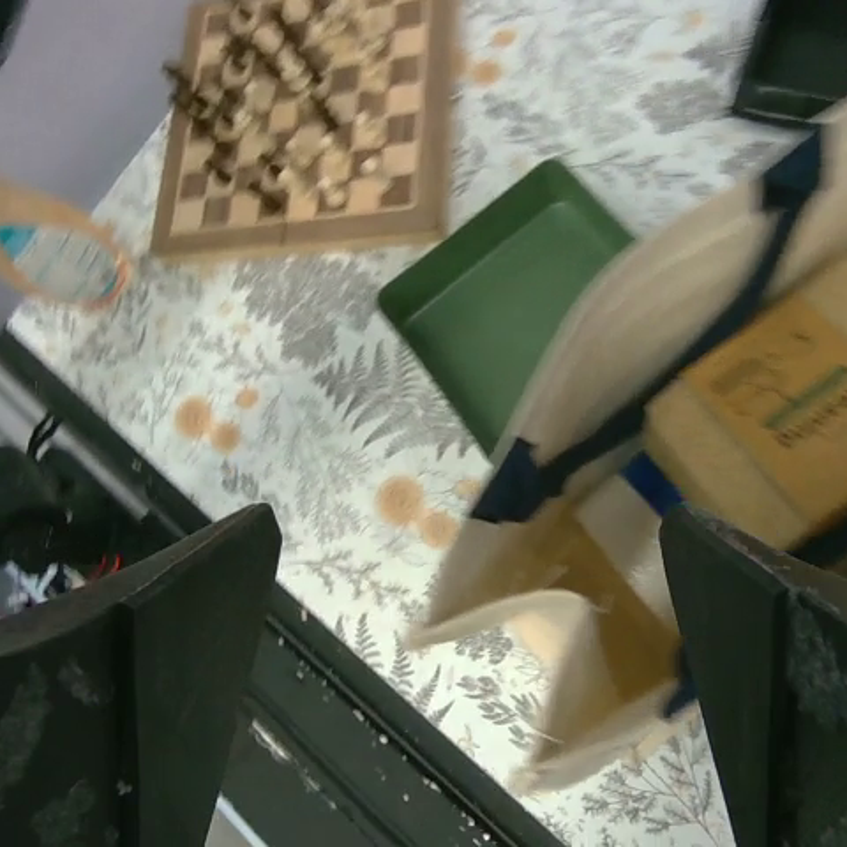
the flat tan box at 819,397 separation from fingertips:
0.268m
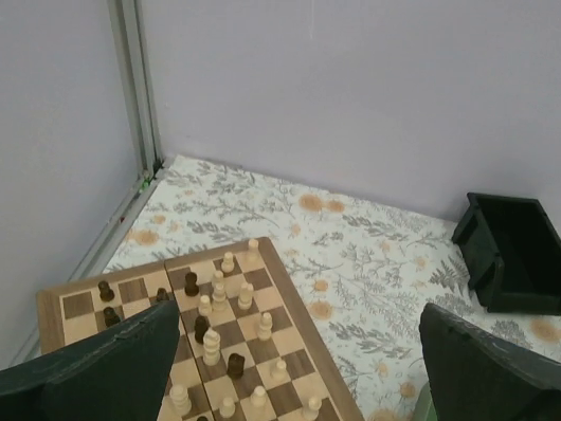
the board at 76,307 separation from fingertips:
0.404m
